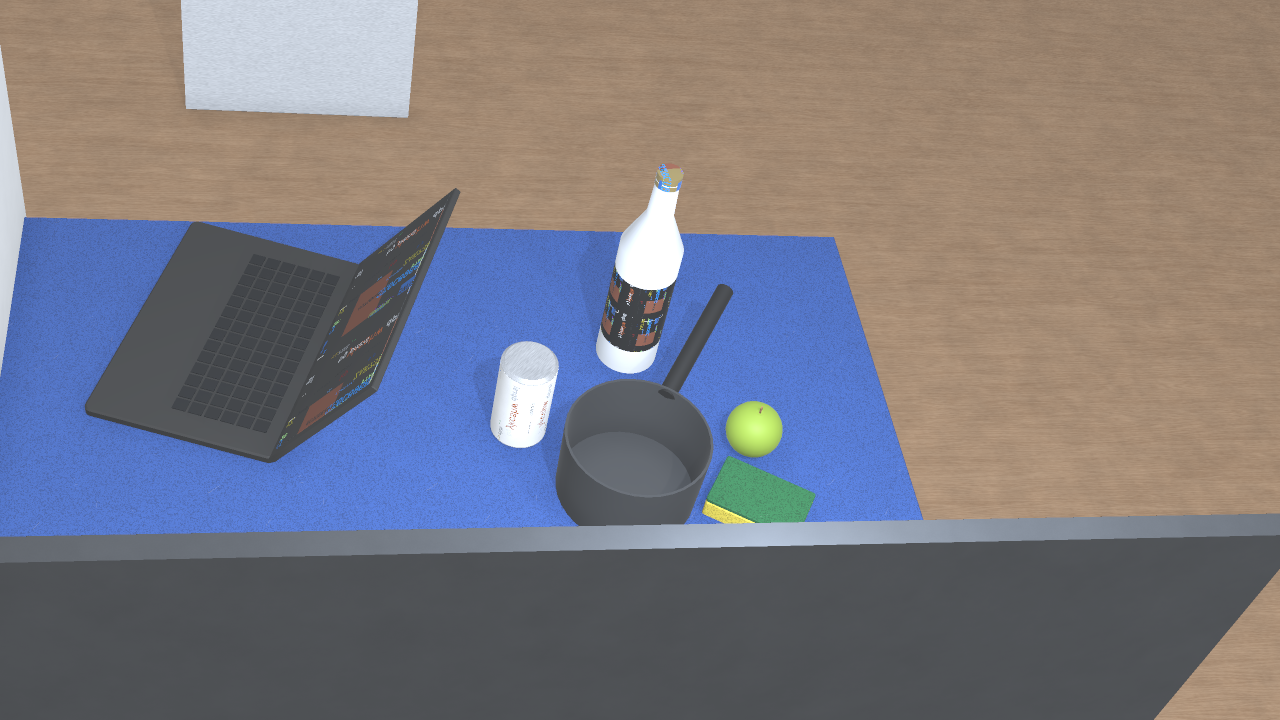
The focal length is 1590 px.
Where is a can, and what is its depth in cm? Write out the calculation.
Location: (523, 394)
Opposite edges: (496, 389), (551, 400)
Span in the image = sqrt((551 - 496)**2 + (400 - 389)**2) = 56 px
Actual span ~ 6.3 cm
Distance from the camera = focal length * actual span / span in the image = 1590 * 6.3 / 56 = 178.9 cm
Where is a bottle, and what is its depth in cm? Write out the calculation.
Location: (643, 280)
Opposite edges: (615, 260), (677, 275)
Span in the image = sqrt((677 - 615)**2 + (275 - 260)**2) = 64 px
Actual span ~ 7.5 cm
Distance from the camera = focal length * actual span / span in the image = 1590 * 7.5 / 64 = 186.3 cm
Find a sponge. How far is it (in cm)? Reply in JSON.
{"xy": [755, 496], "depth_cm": 183.4}
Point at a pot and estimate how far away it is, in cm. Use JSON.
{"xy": [639, 444], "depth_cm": 189.1}
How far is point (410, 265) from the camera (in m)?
1.82
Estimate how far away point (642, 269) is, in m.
1.84
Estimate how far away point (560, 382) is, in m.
1.94
